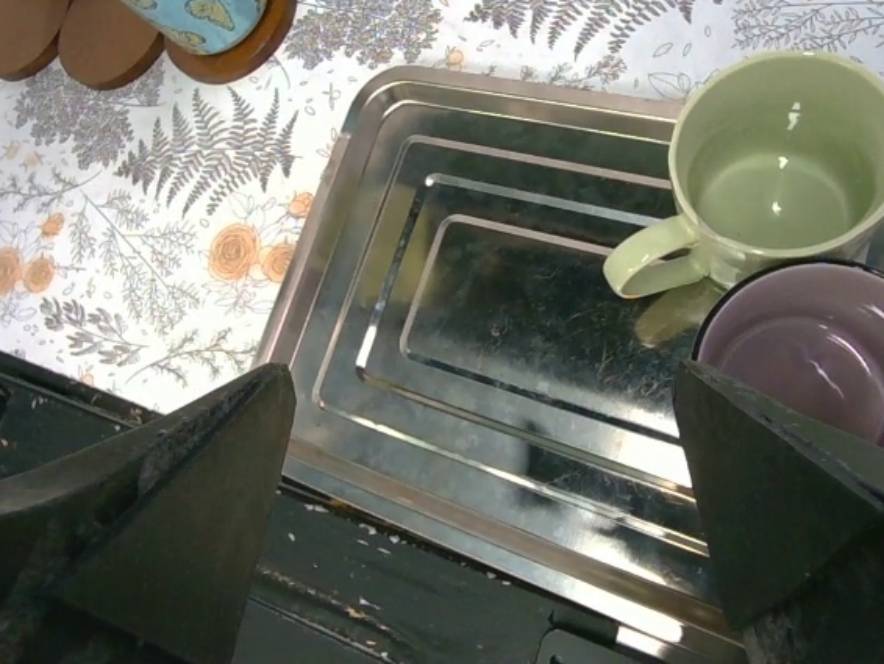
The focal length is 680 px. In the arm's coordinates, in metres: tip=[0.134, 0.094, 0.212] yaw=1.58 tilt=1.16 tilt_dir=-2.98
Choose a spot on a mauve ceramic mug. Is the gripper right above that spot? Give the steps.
Mauve ceramic mug: pixel (828, 358)
Going straight down, the gripper lands at: (619, 434)
Error right in the image ≈ 0.099 m
Error up in the image ≈ 0.032 m
Image right, in the arm's axes = (cos(yaw), sin(yaw)) = (cos(1.58), sin(1.58)) = (-0.009, 1.000)
Image up, in the arm's axes = (-sin(yaw), cos(yaw)) = (-1.000, -0.009)
Move = error right × image right + error up × image up = 0.099 × (-0.009, 1.000) + 0.032 × (-1.000, -0.009) = (-0.033, 0.099) m
Target = tip + move = (0.134, 0.094) + (-0.033, 0.099) = (0.101, 0.193) m
Length of the move = √((-0.033)² + 0.099²) = 0.104 m
Lined up (within 0.02 m)? 0.104 ≥ 0.02, so no
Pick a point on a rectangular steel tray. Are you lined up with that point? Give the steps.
Rectangular steel tray: pixel (444, 305)
Going straight down, the gripper lands at: (619, 434)
Error right in the image ≈ -0.096 m
Error up in the image ≈ 0.075 m
Image right, in the arm's axes = (cos(yaw), sin(yaw)) = (cos(1.58), sin(1.58)) = (-0.009, 1.000)
Image up, in the arm's axes = (-sin(yaw), cos(yaw)) = (-1.000, -0.009)
Move = error right × image right + error up × image up = -0.096 × (-0.009, 1.000) + 0.075 × (-1.000, -0.009) = (-0.074, -0.097) m
Target = tip + move = (0.134, 0.094) + (-0.074, -0.097) = (0.060, -0.003) m
Length of the move = √((-0.074)² + (-0.097)²) = 0.122 m
Lined up (within 0.02 m)? 0.122 ≥ 0.02, so no
